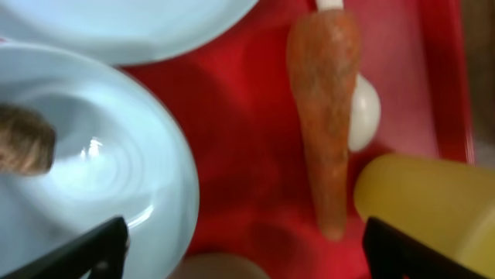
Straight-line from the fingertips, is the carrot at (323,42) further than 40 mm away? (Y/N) Y.
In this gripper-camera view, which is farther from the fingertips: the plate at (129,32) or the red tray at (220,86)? The plate.
